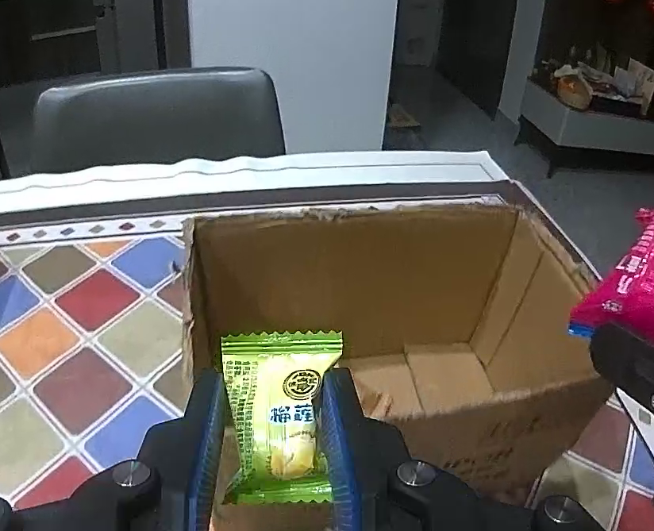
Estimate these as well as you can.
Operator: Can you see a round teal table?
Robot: No.
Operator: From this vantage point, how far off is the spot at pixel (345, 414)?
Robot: 98 millimetres.
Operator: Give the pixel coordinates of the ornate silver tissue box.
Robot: Can't see any ornate silver tissue box.
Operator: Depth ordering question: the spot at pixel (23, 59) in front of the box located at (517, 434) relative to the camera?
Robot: No.
